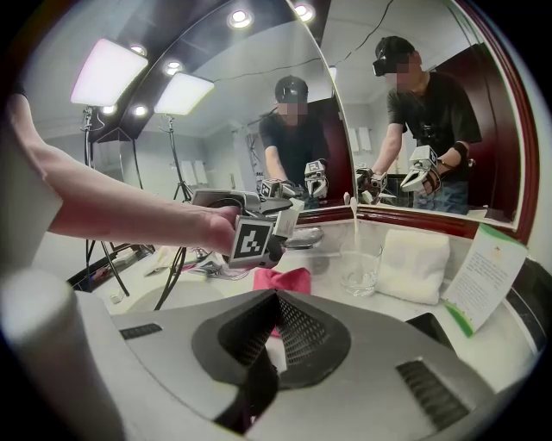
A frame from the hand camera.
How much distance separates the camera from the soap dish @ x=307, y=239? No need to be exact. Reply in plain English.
From the lens, the soap dish @ x=307, y=239 is about 30 cm away.
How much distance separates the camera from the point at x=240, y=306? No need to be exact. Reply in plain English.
From the lens, the point at x=240, y=306 is about 7 cm away.
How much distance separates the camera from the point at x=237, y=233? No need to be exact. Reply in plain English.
From the lens, the point at x=237, y=233 is about 14 cm away.
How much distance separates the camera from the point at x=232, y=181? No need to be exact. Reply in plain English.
From the lens, the point at x=232, y=181 is about 190 cm away.
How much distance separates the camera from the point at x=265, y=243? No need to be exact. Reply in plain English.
From the lens, the point at x=265, y=243 is about 17 cm away.
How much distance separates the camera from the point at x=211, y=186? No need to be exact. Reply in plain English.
From the lens, the point at x=211, y=186 is about 191 cm away.
